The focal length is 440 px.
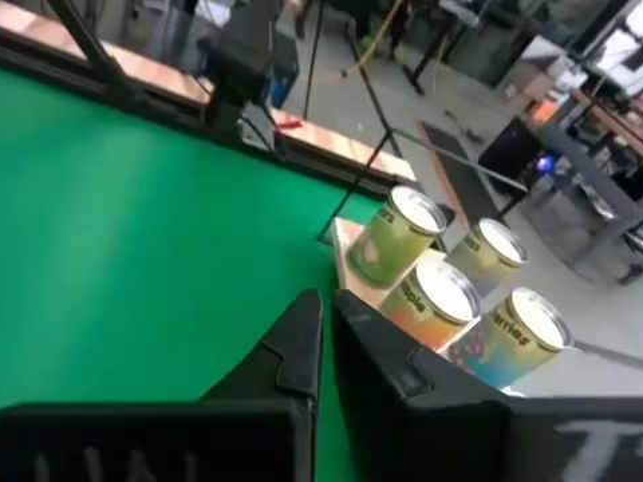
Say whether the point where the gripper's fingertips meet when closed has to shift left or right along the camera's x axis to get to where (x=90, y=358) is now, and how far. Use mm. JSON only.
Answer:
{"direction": "left", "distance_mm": 188}

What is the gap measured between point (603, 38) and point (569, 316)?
3176 millimetres

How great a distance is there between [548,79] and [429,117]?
1.955 m

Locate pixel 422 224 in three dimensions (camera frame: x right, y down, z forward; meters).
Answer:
(0.101, -0.017, 0.449)

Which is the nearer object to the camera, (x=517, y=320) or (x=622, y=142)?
(x=517, y=320)

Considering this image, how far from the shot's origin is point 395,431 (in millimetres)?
63

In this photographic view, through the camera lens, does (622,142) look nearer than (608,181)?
No

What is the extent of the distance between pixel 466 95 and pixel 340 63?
1950 millimetres

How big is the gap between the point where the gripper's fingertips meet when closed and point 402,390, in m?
0.048

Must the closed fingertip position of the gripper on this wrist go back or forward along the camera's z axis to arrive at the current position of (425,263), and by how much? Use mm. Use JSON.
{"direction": "forward", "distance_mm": 286}

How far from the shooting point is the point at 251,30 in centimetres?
54.1

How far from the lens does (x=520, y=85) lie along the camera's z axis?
517.1cm

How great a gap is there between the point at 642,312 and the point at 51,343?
12.169ft

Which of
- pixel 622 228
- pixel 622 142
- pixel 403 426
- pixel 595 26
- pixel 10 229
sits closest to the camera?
pixel 403 426

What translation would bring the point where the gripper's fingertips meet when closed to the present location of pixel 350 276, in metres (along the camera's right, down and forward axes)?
(0.028, 0.022, 0.385)

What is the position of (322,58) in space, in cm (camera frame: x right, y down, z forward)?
(0.0, -159.7, 379.6)

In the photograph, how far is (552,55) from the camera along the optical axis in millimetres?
4940

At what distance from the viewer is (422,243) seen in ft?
1.506

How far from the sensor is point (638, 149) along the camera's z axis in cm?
298.1

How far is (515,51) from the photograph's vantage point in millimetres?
4931

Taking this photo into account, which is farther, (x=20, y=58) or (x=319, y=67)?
(x=319, y=67)

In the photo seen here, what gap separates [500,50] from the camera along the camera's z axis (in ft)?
16.125

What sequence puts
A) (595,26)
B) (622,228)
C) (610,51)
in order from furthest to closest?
1. (595,26)
2. (610,51)
3. (622,228)

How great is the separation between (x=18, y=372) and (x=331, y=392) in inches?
10.51

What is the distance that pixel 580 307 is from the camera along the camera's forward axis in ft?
9.006

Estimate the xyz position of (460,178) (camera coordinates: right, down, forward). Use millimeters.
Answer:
(1021, -462, 3296)

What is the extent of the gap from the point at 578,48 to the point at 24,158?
5571 millimetres
